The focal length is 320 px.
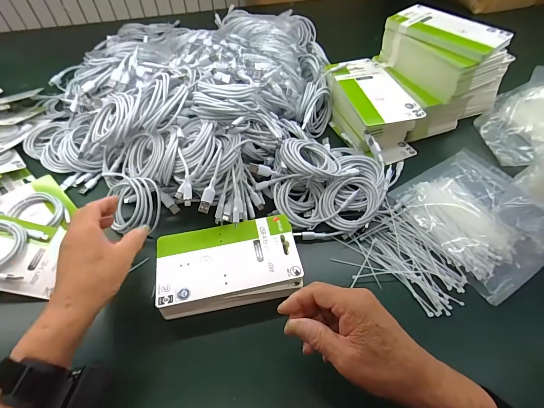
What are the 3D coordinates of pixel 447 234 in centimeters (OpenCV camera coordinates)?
(24.5, 4.3, 44.3)

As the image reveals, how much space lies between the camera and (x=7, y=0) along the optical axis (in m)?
1.333

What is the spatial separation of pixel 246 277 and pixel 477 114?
56.6 cm

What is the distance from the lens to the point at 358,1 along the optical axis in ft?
3.538

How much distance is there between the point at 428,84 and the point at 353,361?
1.585 feet

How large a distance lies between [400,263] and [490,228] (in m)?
0.137

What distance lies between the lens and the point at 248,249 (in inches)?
16.41

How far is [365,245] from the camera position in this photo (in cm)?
45.7

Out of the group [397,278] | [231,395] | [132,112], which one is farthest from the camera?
[132,112]

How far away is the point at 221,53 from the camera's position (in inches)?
21.96

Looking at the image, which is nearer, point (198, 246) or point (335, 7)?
point (198, 246)

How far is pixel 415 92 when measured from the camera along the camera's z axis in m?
0.556

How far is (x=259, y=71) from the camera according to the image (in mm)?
550

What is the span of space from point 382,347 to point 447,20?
575 mm

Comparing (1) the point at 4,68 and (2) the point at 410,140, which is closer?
(2) the point at 410,140

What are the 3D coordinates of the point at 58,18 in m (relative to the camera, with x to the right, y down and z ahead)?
(-0.953, -0.825, 1.415)

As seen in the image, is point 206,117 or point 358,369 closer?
point 358,369

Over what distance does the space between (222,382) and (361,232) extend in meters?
0.272

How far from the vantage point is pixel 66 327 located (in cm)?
30.2

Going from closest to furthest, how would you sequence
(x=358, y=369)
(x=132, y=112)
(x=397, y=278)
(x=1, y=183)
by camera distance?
(x=358, y=369) → (x=397, y=278) → (x=132, y=112) → (x=1, y=183)

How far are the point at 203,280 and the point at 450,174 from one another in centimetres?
42.5

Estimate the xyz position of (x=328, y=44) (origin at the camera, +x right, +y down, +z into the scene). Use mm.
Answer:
(205, -578, 1148)

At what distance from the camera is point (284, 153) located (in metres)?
0.484
